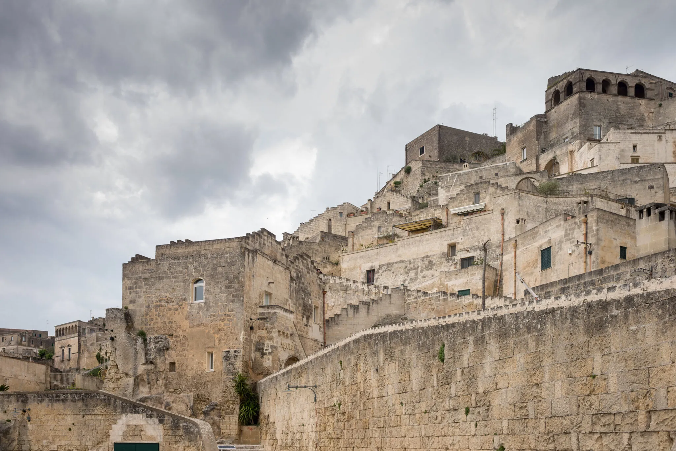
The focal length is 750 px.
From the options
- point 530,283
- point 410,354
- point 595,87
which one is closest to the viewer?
point 410,354

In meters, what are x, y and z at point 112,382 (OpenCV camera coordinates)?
(-7.93, 5.50, 26.48)

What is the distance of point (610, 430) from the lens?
9.02m

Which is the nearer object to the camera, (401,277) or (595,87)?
(401,277)

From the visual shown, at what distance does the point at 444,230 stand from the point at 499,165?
11.2 m

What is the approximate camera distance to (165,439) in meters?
22.2

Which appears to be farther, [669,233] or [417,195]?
[417,195]

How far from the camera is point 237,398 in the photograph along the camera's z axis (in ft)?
81.8

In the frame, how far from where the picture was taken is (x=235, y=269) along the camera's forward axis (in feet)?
86.6

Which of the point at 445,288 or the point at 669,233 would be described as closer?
the point at 669,233

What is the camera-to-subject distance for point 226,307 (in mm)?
26172

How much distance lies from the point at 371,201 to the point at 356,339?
41.1 m

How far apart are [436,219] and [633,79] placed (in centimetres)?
2169

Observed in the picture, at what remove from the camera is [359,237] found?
145 ft

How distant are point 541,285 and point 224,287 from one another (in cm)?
1071

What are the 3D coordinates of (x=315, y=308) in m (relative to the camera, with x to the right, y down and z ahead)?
(-0.93, 3.46, 31.34)

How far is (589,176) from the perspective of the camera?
3909cm

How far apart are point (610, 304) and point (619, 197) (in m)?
29.8

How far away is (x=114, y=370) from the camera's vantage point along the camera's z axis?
26625mm

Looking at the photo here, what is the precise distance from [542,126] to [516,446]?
44651mm

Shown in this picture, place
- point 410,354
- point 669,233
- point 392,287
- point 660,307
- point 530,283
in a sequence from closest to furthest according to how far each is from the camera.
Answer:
point 660,307, point 410,354, point 669,233, point 530,283, point 392,287

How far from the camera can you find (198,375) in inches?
1019

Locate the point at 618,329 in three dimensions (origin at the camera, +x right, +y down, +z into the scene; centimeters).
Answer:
(340, 126, 912)
